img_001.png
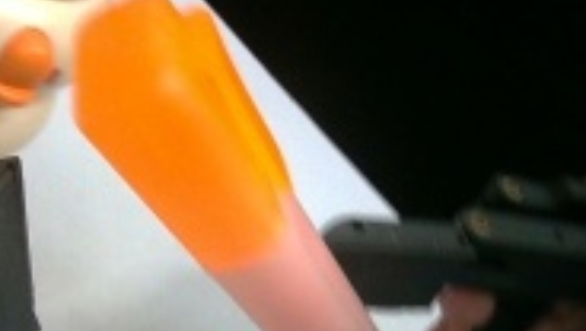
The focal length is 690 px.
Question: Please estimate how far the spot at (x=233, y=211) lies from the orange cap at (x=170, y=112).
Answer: roughly 20 millimetres

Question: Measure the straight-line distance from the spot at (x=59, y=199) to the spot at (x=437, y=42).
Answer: roughly 952 millimetres

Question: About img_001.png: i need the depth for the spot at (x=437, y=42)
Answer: roughly 1155 millimetres

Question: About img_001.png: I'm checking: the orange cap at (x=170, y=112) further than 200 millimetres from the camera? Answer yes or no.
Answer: no

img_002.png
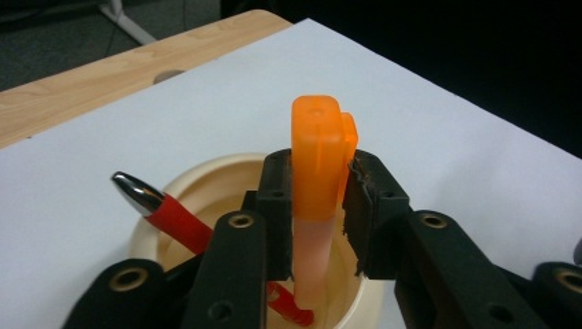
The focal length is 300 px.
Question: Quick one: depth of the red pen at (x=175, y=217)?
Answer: roughly 103 millimetres

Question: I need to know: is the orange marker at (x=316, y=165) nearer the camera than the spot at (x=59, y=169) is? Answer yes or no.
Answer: yes

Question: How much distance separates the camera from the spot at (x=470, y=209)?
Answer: roughly 279 millimetres

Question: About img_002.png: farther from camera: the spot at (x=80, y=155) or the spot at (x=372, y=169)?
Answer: the spot at (x=80, y=155)

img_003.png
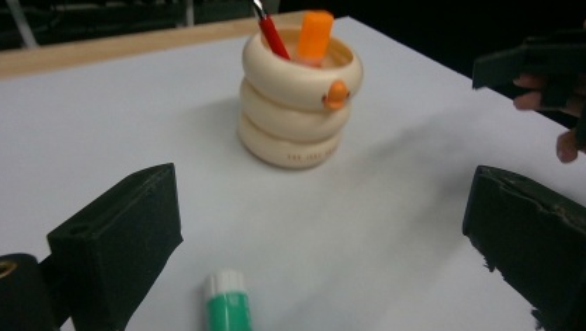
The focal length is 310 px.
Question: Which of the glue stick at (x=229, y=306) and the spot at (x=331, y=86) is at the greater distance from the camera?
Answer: the spot at (x=331, y=86)

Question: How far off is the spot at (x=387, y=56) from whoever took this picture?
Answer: roughly 525 millimetres

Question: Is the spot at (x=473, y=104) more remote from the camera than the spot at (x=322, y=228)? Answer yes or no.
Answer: yes

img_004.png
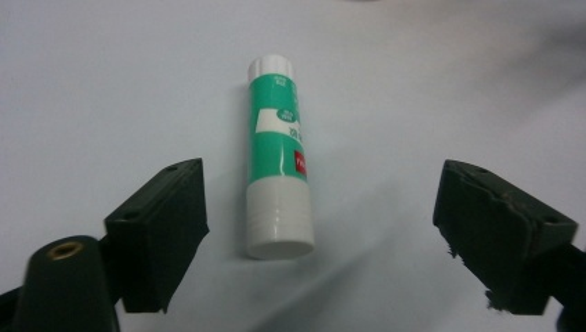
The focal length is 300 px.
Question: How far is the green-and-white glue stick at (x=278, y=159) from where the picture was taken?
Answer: roughly 119 millimetres

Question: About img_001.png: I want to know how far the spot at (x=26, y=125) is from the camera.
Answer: roughly 213 millimetres

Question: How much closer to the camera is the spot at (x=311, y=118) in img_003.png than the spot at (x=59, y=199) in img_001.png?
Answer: 49 millimetres

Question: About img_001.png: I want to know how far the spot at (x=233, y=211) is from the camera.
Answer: roughly 101 millimetres

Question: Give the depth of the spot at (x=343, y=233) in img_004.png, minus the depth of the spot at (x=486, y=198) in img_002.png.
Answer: -160 millimetres

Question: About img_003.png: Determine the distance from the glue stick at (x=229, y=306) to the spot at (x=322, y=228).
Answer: roughly 103 millimetres

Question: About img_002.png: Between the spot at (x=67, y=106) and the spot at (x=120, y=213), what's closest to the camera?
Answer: the spot at (x=120, y=213)

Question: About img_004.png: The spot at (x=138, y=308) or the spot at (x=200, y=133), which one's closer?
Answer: the spot at (x=138, y=308)

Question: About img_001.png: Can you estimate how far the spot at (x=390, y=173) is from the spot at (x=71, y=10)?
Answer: roughly 1067 millimetres

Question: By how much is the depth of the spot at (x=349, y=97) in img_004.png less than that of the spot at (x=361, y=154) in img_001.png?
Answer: 1063 millimetres

